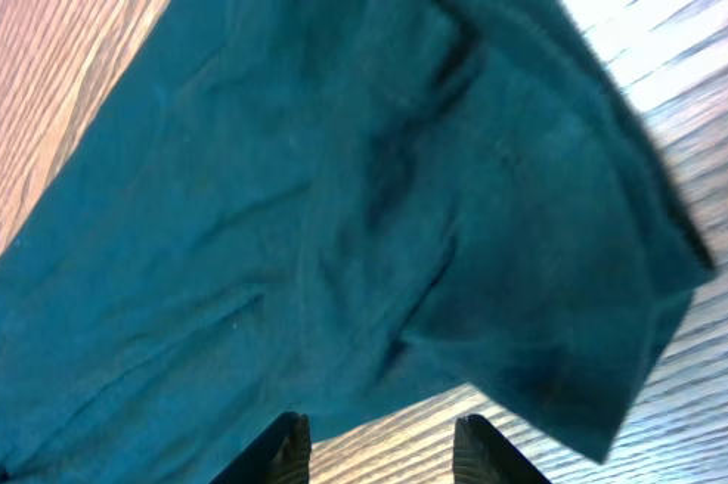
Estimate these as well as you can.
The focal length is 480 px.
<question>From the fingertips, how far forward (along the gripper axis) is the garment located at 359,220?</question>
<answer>7 centimetres</answer>
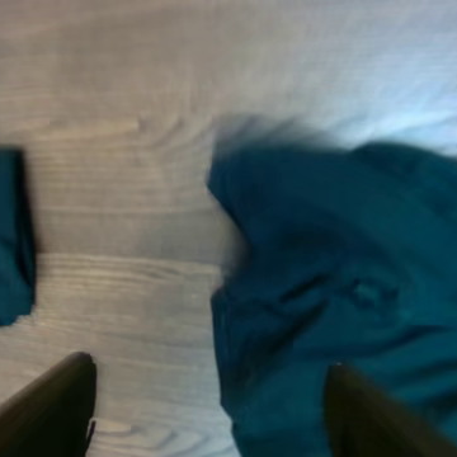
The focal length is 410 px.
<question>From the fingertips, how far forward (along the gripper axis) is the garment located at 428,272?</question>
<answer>19 centimetres</answer>
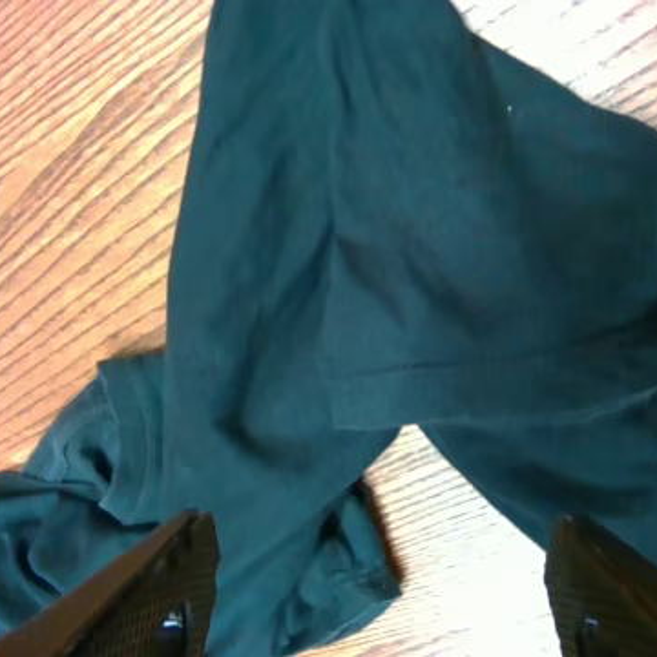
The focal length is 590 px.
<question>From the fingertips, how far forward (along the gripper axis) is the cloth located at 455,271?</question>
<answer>14 centimetres</answer>
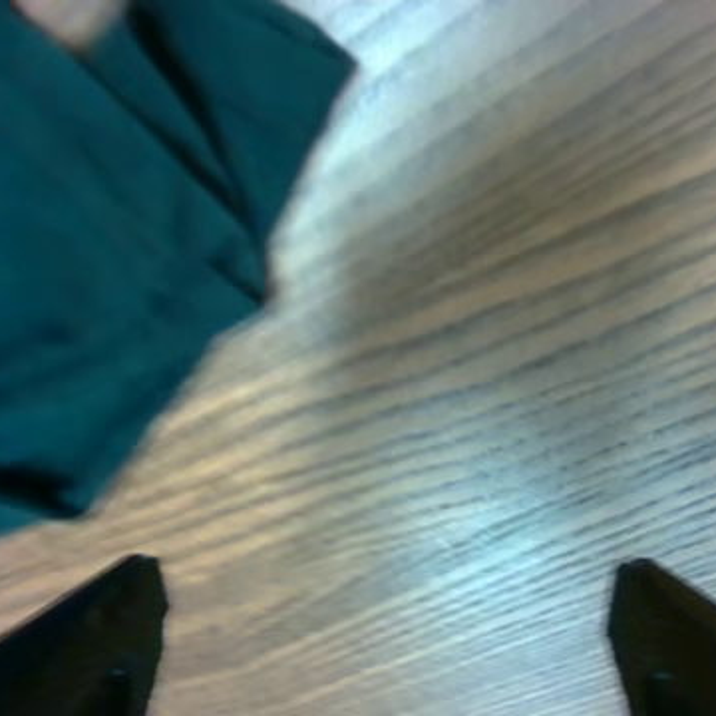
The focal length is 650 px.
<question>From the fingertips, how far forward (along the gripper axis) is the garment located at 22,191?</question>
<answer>10 centimetres</answer>
